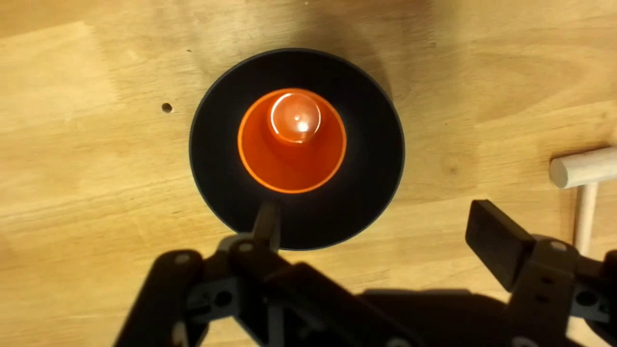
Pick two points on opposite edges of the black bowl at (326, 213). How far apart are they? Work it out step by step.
Actual span: about 16.0 cm
Edge pixels: (196, 111), (397, 184)
Span in the image = sqrt((397 - 196)^2 + (184 - 111)^2) = 214 px
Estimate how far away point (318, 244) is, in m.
0.302
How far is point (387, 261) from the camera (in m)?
0.400
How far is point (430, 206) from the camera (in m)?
0.371
